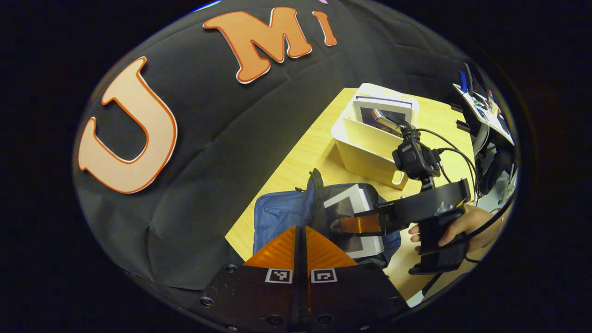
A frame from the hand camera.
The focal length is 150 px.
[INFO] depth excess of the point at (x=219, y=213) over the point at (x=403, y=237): 5.9 in
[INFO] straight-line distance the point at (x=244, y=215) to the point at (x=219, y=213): 5.1 in
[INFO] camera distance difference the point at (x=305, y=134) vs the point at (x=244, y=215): 4.9 in
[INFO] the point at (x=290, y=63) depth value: 14.8 in
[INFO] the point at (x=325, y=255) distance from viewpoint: 3.4 in
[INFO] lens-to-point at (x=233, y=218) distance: 20.7 in
